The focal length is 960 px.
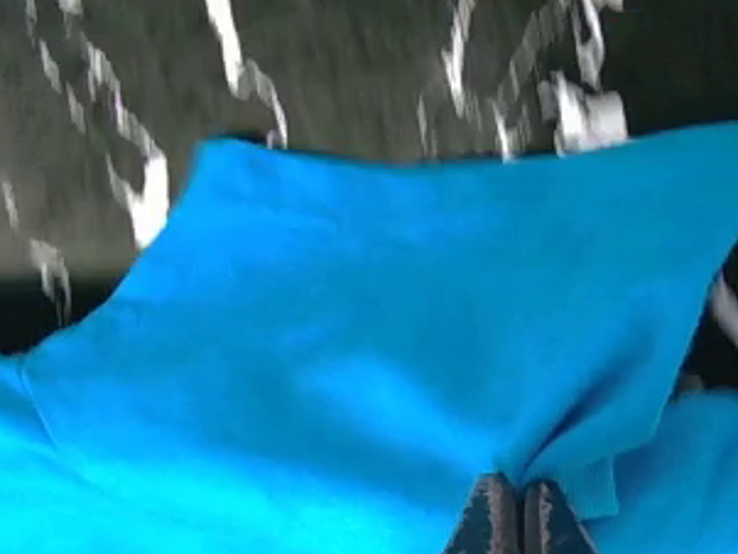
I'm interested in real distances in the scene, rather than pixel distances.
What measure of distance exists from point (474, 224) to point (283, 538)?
0.100 metres

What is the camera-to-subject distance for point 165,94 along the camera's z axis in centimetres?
26.9

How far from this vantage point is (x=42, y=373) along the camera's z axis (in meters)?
0.285

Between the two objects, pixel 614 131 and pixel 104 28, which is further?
pixel 104 28

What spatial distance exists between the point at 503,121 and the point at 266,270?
0.242ft

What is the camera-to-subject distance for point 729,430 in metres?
0.224

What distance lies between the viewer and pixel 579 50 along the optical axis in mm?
229

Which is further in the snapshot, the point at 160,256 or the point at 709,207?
the point at 160,256

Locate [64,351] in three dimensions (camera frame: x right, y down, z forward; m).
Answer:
(-0.083, 0.022, 0.284)

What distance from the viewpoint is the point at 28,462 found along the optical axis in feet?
0.971

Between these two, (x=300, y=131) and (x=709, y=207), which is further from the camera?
(x=300, y=131)

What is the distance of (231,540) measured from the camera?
28.1 centimetres

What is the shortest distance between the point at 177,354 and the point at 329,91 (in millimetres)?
81

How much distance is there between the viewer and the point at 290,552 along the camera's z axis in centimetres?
27.4

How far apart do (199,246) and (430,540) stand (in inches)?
3.95

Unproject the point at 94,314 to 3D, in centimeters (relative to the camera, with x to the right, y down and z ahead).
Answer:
(-7.5, 1.1, 28.4)

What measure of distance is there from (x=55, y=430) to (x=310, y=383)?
0.081m

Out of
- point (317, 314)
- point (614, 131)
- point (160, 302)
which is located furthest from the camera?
point (160, 302)

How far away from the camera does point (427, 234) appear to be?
24.4cm

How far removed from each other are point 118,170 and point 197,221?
28 millimetres

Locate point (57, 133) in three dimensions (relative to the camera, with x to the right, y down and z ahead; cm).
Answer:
(-8.3, -3.8, 28.2)

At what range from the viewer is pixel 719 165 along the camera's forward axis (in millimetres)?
210

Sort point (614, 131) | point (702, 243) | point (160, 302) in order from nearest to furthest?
point (702, 243) → point (614, 131) → point (160, 302)
